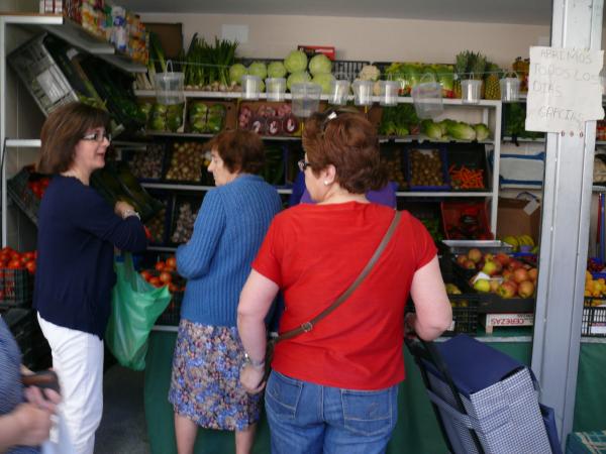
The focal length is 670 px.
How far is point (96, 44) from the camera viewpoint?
443 centimetres

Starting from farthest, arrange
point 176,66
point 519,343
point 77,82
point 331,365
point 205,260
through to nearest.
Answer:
1. point 176,66
2. point 77,82
3. point 519,343
4. point 205,260
5. point 331,365

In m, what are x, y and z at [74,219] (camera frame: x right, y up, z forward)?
(-0.89, 0.03, 2.59)

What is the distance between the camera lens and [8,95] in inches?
152

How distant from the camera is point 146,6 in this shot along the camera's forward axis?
635 centimetres

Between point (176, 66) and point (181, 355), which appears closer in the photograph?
point (181, 355)

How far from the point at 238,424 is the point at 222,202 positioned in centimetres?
98

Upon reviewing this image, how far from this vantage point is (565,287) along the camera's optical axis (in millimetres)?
3051

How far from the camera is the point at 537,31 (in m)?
6.96

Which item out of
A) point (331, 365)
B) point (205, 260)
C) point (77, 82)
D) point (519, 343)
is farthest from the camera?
point (77, 82)

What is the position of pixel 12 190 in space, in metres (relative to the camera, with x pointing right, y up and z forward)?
(-1.64, 0.21, 3.77)

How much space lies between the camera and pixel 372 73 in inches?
240

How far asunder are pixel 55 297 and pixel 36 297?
19 cm

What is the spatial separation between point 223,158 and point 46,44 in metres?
1.80

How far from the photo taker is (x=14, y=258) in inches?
135

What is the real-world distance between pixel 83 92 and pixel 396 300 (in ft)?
9.09

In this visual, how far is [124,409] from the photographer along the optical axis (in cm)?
431

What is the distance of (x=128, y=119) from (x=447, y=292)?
2.60 meters

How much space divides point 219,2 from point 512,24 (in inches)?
121

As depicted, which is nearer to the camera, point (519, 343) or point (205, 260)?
point (205, 260)

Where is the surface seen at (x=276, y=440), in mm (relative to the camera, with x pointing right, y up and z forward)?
(-84, -673, 2098)

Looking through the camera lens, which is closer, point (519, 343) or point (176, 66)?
point (519, 343)

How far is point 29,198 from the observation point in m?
3.73
